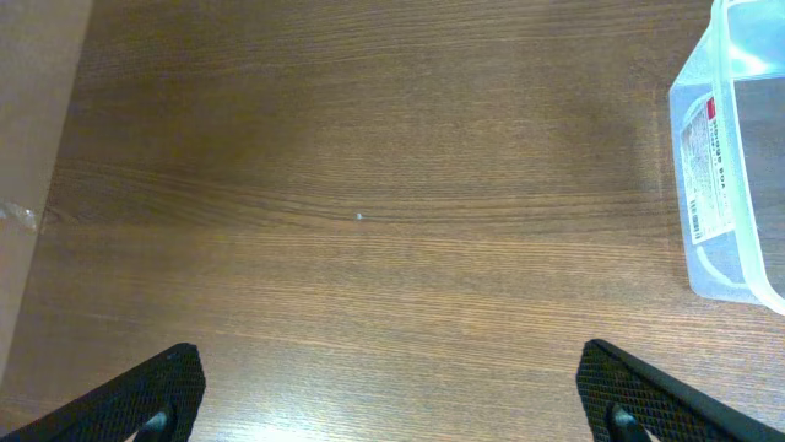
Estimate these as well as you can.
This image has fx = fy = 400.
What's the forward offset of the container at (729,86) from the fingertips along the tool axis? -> 12.0 cm.
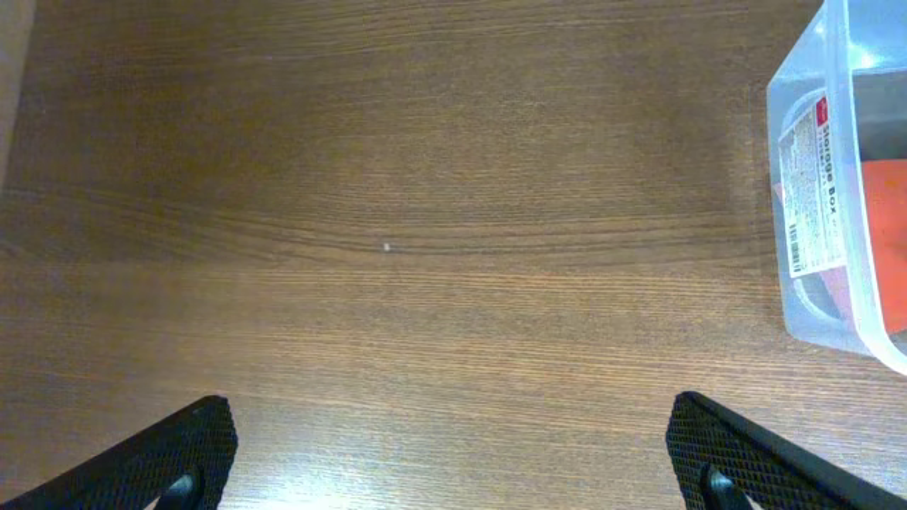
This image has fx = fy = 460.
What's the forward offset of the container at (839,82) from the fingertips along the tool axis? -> 13.6 cm.
